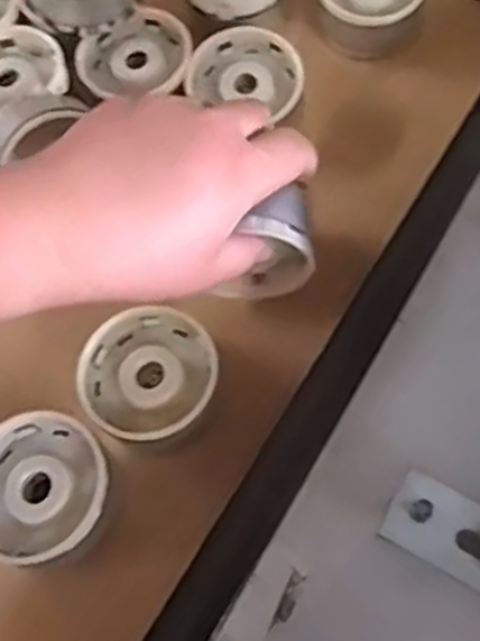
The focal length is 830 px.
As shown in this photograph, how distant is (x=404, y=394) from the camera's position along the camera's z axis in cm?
35.9

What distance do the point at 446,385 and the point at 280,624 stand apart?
0.117 m

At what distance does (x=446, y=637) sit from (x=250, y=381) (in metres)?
0.160

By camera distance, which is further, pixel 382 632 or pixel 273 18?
pixel 273 18

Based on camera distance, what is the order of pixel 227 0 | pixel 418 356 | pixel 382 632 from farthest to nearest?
1. pixel 227 0
2. pixel 418 356
3. pixel 382 632

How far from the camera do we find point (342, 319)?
44.5 centimetres

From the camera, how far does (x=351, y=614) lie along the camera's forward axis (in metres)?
0.330

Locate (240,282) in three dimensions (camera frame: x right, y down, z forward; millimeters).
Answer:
(1, -21, 444)

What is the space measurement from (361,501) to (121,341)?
0.152 meters

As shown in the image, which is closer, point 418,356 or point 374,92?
point 418,356

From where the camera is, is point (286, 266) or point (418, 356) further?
point (286, 266)

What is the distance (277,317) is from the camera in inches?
17.54

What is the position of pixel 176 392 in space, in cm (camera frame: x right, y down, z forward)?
(-3.0, 3.4, 41.5)

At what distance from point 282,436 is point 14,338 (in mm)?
150

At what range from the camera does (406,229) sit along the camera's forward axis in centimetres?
45.8

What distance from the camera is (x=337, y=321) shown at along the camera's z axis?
445 mm

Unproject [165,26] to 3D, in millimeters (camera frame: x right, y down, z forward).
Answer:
(-45, -177, 489)

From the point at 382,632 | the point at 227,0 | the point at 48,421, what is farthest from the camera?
the point at 227,0

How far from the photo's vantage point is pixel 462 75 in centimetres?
49.6

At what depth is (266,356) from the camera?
439mm

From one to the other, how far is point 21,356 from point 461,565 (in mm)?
248

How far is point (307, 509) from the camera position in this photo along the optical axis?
1.130ft

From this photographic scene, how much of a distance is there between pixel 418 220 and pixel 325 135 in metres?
0.080
